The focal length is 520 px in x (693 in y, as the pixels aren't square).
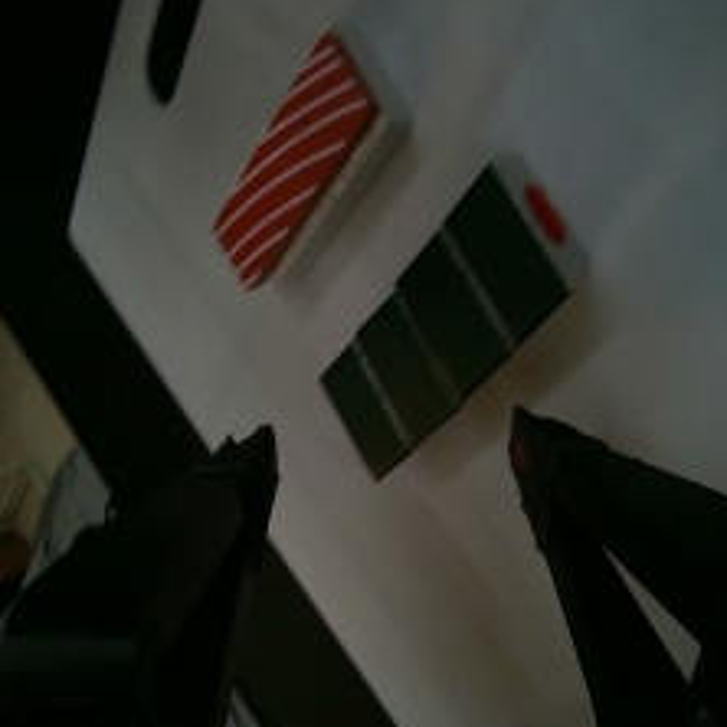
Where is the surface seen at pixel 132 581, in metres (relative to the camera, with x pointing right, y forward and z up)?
(-0.035, 0.077, -0.025)

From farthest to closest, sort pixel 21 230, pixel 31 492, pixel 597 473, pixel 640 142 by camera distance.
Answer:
pixel 31 492 → pixel 21 230 → pixel 640 142 → pixel 597 473

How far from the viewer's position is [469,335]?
6.72 inches

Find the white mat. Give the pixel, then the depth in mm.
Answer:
(676, 456), 180 mm

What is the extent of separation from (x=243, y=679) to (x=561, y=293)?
0.293m

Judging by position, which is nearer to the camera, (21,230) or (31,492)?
(21,230)

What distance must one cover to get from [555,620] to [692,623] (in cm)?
15.2

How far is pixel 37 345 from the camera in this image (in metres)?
0.385

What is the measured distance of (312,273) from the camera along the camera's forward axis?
0.800 feet

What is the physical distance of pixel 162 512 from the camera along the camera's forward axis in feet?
0.314

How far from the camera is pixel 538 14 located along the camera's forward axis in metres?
0.173

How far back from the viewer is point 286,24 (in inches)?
8.78

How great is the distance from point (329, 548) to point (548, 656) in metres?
0.115

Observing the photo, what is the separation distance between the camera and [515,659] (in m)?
0.229

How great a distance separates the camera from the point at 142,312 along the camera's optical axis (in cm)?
31.3

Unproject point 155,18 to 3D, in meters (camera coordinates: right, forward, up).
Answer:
(-0.105, 0.261, 0.130)

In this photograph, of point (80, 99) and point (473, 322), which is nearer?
point (473, 322)

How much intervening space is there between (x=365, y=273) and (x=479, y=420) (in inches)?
2.72
